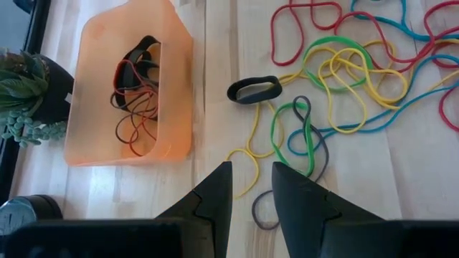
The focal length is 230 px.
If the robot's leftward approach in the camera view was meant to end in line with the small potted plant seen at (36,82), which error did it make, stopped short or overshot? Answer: stopped short
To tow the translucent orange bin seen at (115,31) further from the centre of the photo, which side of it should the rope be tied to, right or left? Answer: left
